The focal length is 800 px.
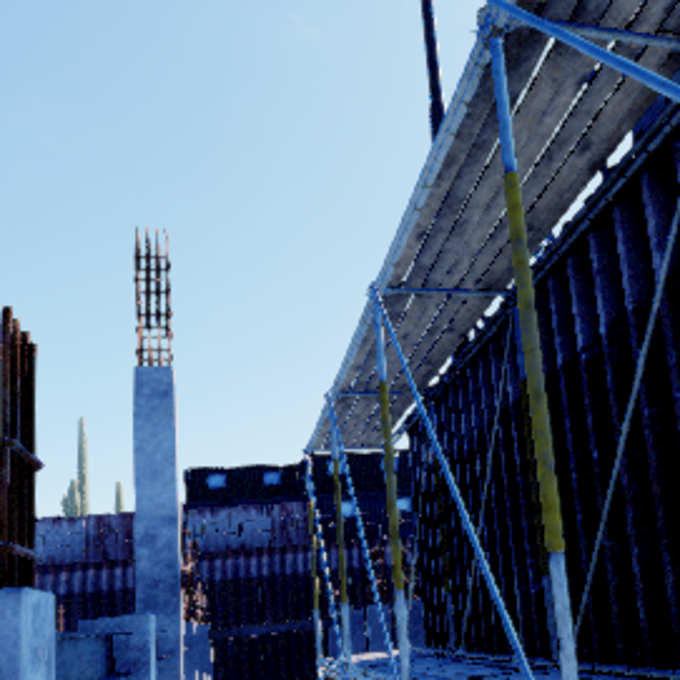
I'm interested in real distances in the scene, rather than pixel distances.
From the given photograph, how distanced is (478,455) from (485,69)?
6270 mm

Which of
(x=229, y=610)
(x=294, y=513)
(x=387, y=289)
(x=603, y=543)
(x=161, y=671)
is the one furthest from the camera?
(x=294, y=513)

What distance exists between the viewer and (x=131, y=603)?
117 ft

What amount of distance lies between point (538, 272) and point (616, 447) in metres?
2.05

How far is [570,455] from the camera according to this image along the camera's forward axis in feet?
24.0

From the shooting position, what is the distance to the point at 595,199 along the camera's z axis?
6.64 m

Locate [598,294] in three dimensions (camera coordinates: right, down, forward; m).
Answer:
(2.28, -0.39, 6.79)

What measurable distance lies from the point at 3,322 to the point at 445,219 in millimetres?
4297

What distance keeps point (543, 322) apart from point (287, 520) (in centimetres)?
3325

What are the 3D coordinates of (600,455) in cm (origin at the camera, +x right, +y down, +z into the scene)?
(232, 102, 674)

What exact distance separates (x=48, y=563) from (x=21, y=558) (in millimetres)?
37620

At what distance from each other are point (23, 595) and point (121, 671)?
16.4 feet

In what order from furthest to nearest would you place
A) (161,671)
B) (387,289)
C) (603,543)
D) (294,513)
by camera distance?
(294,513)
(161,671)
(387,289)
(603,543)

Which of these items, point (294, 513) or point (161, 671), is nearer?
point (161, 671)

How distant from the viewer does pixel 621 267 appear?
251 inches

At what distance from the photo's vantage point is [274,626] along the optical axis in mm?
26979

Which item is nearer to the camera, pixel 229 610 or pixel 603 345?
pixel 603 345

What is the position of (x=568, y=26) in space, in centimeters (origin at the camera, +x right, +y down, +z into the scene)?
(137, -182, 475)

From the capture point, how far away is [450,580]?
11.7m

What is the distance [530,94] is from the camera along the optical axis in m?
5.45

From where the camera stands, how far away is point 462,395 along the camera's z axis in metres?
11.0

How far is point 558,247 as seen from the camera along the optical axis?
311 inches

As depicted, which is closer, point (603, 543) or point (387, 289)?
point (603, 543)
